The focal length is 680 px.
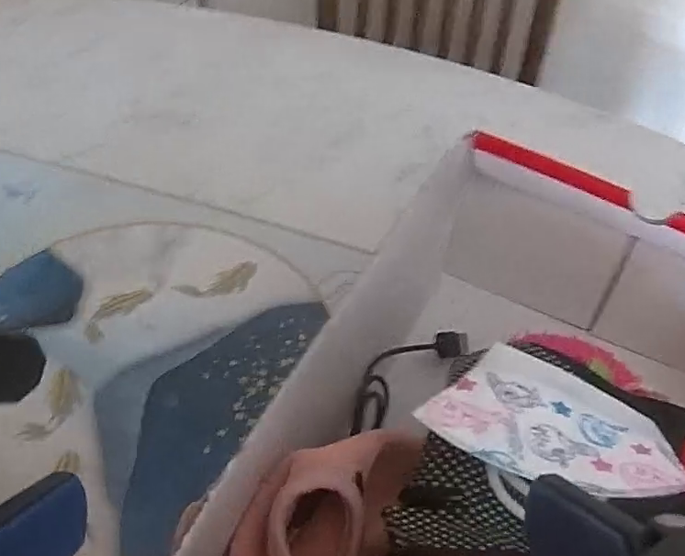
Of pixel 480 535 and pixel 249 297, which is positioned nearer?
pixel 480 535

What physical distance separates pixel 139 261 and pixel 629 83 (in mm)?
941

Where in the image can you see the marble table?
[178, 108]

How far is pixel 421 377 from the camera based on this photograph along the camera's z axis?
0.325 metres

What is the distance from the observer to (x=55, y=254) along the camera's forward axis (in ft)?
1.239

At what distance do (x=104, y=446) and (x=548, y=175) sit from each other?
0.817 feet

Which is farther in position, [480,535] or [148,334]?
[148,334]

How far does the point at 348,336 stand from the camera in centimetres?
25.0

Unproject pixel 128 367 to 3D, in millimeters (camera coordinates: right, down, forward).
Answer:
(-106, 43, 324)

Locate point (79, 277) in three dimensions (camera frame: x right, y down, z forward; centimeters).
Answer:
(-14.9, -0.2, 36.5)

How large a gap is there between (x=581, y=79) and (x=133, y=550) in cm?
104.4

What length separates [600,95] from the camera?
106.7 cm

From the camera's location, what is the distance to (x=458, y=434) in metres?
0.212

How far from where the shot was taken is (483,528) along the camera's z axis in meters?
0.190

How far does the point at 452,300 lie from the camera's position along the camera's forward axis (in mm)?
371

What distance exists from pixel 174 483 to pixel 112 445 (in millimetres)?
36

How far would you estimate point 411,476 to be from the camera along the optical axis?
0.210 metres
